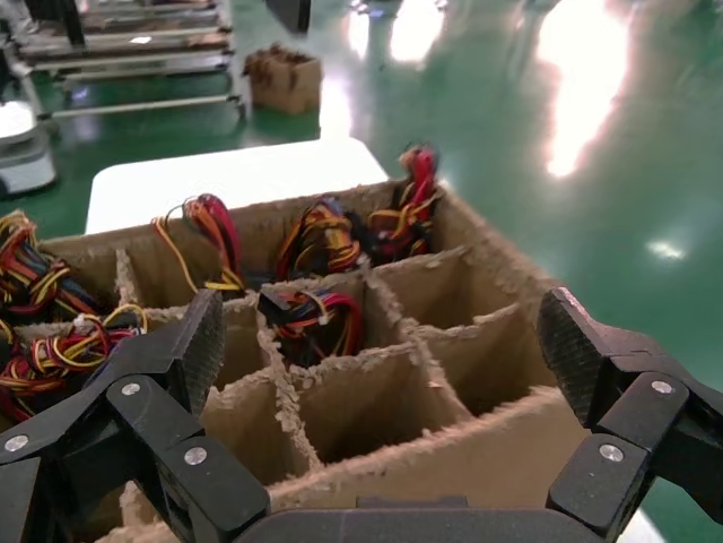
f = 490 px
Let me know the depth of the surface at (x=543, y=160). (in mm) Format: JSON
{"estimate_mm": 2572}
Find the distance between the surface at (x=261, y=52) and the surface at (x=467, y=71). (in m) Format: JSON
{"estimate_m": 1.538}
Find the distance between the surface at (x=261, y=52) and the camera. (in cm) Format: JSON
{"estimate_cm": 272.5}
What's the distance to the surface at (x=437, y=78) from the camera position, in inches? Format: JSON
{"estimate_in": 133.7}
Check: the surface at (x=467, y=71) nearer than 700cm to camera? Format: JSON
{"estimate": true}
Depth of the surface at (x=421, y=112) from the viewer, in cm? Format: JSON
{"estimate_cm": 297.5}
